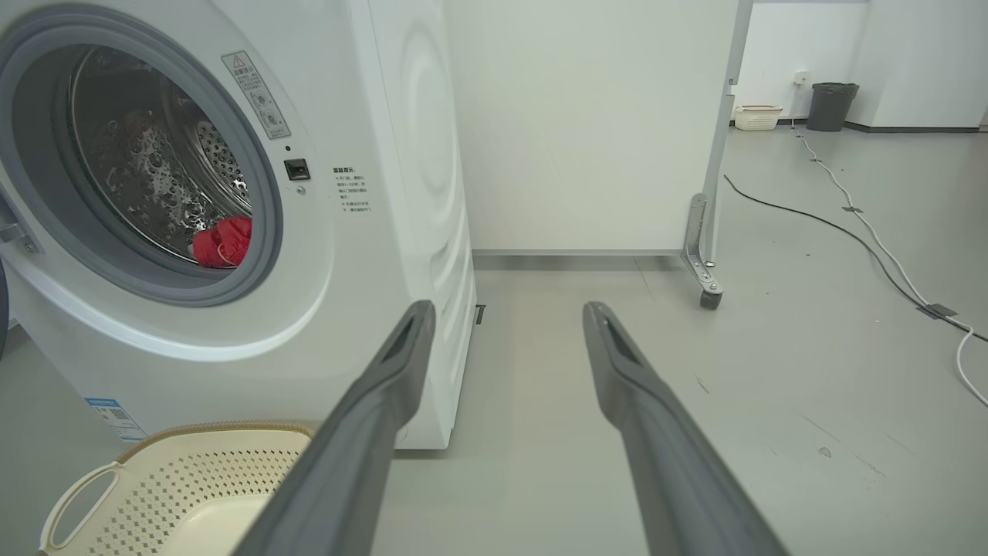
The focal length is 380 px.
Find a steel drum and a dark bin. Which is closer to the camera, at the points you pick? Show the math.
Steel drum: at (218, 163), depth ≈ 67.5 cm
Dark bin: at (833, 105), depth ≈ 227.8 cm
Compare the depths: 67.5 < 227.8
Closer: steel drum
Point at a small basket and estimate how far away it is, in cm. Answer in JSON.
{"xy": [756, 116], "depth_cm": 248.7}
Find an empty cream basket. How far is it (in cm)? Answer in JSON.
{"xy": [177, 493], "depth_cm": 50.7}
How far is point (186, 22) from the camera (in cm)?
30.8
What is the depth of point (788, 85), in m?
2.467
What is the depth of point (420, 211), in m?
0.463
